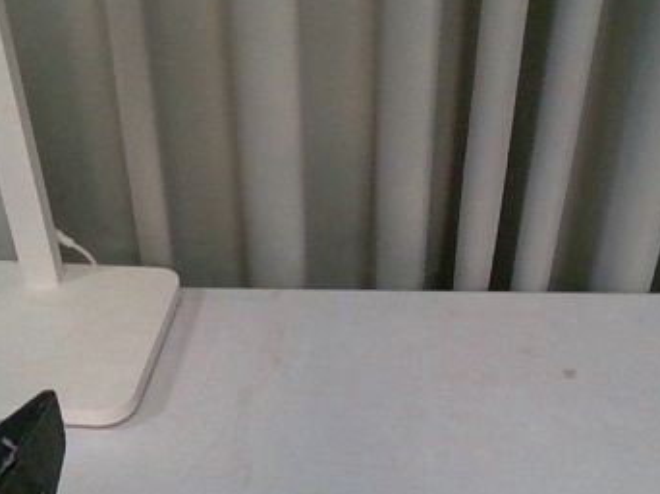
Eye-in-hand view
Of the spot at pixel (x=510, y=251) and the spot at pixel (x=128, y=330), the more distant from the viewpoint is the spot at pixel (x=510, y=251).
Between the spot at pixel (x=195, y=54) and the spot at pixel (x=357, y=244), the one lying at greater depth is the spot at pixel (x=357, y=244).
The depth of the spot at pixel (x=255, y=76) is 21.5 inches.
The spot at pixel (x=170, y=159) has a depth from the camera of 23.5 inches.
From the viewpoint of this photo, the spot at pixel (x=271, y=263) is 24.5 inches away.
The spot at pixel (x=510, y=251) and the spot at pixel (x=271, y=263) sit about 7.7 inches from each other.
